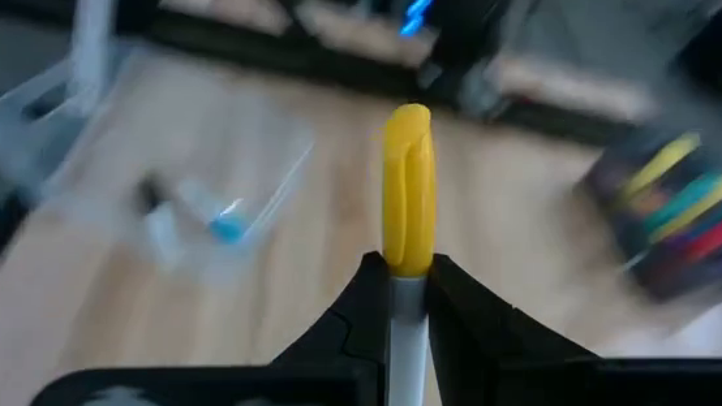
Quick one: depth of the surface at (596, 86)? 70.8 cm
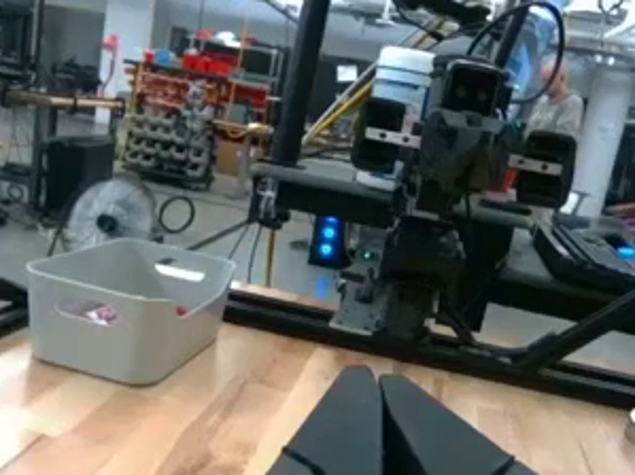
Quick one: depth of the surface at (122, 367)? 47.7 cm
